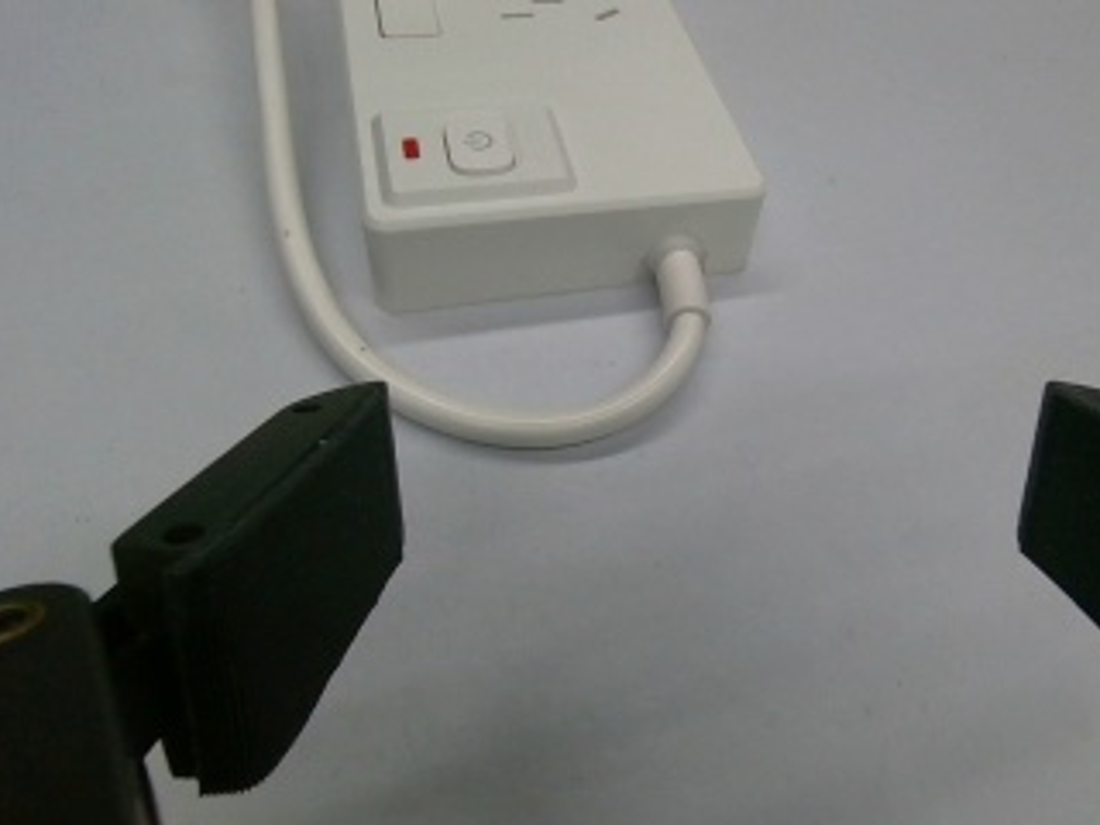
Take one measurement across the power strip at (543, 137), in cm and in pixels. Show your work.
True size: about 8.3 cm
Endpoints: (358, 158), (730, 117)
Apparent size = sqrt((730 - 358)^2 + (158 - 117)^2) = 374 px
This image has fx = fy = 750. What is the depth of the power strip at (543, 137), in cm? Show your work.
Distance = focal length * true size / apparent size = 750 * 8.3 / 374 = 16.6 cm
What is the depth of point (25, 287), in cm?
15.1
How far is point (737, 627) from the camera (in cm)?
13.4
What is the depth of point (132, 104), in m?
0.184
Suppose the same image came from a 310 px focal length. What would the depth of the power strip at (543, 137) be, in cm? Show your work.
Distance = focal length * true size / apparent size = 310 * 8.3 / 374 = 6.9 cm
